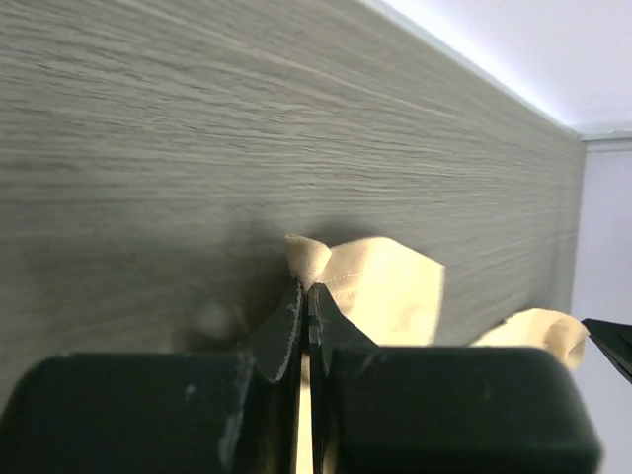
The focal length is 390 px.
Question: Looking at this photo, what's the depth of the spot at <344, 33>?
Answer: 18.7 centimetres

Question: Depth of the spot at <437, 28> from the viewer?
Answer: 24.8 centimetres

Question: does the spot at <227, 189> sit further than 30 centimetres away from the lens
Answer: no

